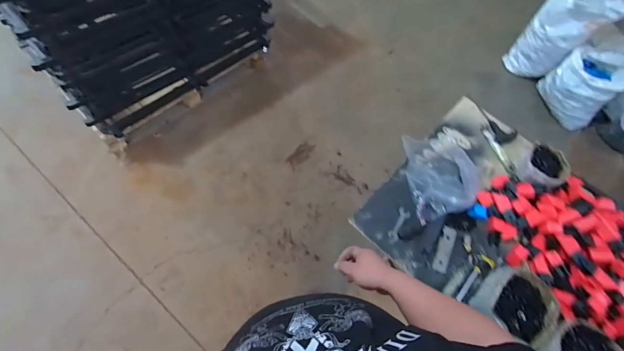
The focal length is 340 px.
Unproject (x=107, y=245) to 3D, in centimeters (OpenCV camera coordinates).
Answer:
(-90.7, 31.3, 149.8)

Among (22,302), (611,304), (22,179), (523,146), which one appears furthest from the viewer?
(22,179)

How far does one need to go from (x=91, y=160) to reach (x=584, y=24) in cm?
288.3

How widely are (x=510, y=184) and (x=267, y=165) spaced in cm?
110.9

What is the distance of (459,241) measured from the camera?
889 millimetres

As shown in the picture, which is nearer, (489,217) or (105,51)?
(489,217)

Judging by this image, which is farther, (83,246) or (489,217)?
(83,246)

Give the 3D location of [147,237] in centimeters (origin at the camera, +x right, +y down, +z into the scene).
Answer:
(-74.7, 28.1, 153.3)

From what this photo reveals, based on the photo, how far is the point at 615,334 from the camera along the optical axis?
0.776 metres

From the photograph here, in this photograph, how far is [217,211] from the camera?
5.306ft

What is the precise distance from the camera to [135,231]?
1539mm

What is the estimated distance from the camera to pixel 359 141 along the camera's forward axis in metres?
1.804

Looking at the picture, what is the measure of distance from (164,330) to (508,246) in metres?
1.312

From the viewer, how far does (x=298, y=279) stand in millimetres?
1518

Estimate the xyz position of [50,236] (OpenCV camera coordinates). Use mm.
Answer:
(-1170, 275, 1508)

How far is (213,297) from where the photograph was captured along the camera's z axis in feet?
4.822

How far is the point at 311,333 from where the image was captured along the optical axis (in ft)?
1.333

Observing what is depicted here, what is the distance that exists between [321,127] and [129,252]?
1100 mm

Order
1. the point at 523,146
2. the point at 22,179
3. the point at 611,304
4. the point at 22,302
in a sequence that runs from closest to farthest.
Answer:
the point at 611,304 → the point at 523,146 → the point at 22,302 → the point at 22,179

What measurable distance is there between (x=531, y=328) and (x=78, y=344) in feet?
5.209

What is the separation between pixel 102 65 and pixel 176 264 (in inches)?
35.97

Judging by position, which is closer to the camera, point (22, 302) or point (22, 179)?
point (22, 302)

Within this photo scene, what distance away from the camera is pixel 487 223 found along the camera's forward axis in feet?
2.987
